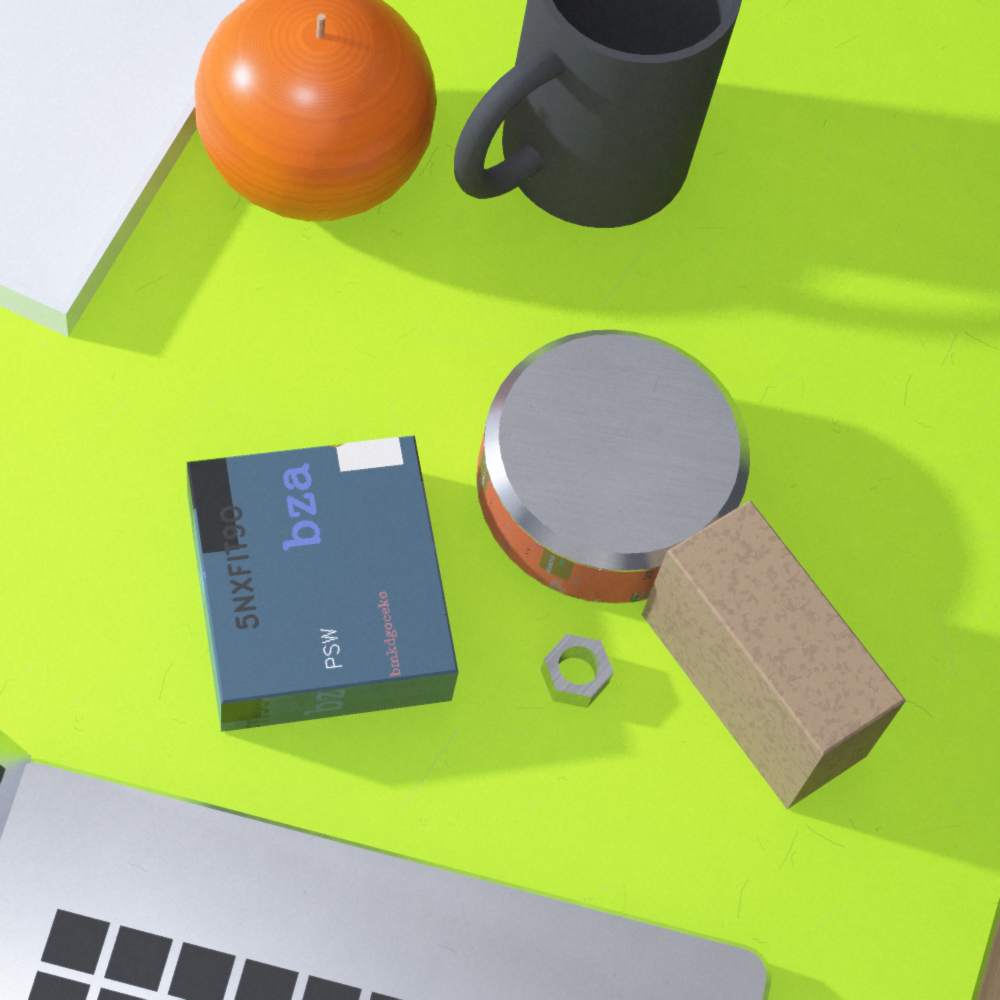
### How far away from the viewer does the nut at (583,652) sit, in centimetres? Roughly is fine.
About 80 cm

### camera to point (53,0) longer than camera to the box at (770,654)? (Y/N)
Y

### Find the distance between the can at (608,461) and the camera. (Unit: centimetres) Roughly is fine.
About 80 cm

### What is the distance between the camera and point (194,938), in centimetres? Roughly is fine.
About 75 cm

